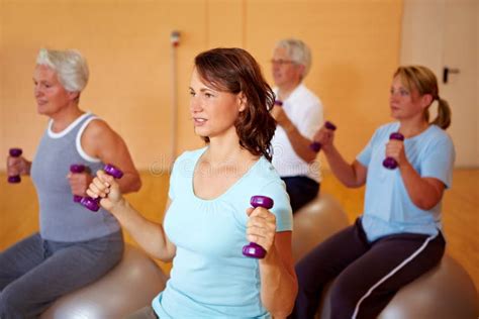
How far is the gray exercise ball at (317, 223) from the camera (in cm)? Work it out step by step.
Edges: (292, 248), (344, 211)
True size: about 27.9 cm
Apparent size = sqrt((344 - 292)^2 + (248 - 211)^2) = 64 px
Focal length: about 590 px
Distance from the camera = focal length * true size / apparent size = 590 * 27.9 / 64 = 257.2 cm
